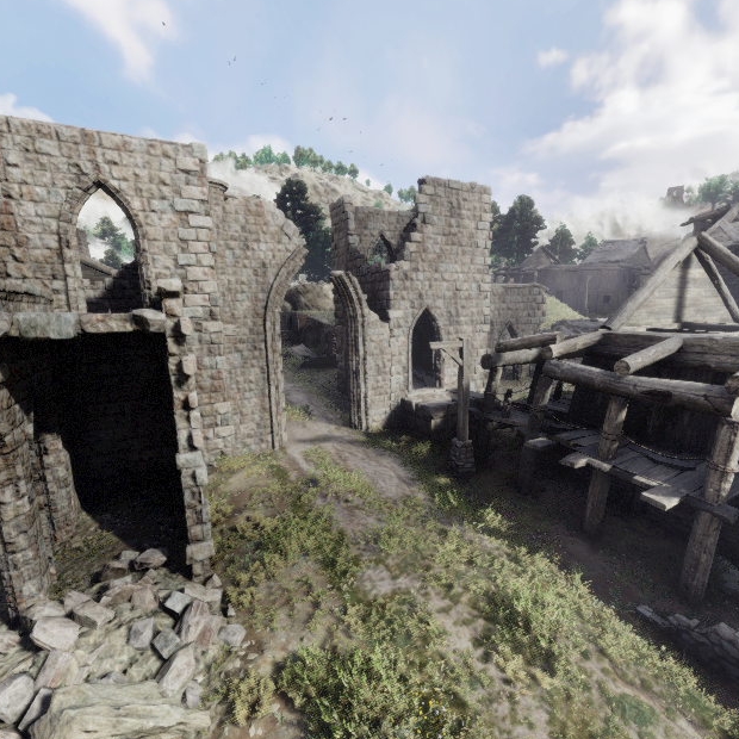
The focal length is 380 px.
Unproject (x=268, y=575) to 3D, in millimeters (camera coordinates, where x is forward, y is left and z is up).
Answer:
(8722, 2315, -4725)

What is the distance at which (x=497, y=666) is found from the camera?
6.73m

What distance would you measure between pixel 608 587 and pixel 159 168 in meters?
16.6

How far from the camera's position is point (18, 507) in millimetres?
7307

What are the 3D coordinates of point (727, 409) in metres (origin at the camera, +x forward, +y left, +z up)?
(7.53, -7.08, -0.79)

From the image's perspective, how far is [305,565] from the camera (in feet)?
29.8

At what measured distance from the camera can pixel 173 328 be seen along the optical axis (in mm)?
8227

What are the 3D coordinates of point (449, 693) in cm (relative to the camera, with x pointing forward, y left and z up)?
(625, -133, -534)

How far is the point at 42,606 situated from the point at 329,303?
43.8 m

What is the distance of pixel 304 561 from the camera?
925cm

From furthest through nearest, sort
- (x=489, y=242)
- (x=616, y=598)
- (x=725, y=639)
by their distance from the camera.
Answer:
(x=489, y=242)
(x=616, y=598)
(x=725, y=639)

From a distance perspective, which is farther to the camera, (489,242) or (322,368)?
(322,368)

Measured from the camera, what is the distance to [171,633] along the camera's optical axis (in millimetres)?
6761

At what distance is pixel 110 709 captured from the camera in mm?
5330

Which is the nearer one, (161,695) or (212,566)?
(161,695)

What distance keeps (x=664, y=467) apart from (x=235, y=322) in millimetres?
13475

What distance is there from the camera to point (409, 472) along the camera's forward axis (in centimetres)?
1330

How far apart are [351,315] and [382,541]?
370 inches

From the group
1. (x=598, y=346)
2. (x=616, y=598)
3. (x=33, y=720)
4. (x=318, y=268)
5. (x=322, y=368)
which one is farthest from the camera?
(x=318, y=268)

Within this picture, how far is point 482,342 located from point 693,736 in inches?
615

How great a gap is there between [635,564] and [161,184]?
16.9m

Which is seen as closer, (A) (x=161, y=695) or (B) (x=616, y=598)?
(A) (x=161, y=695)

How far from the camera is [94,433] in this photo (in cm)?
1181
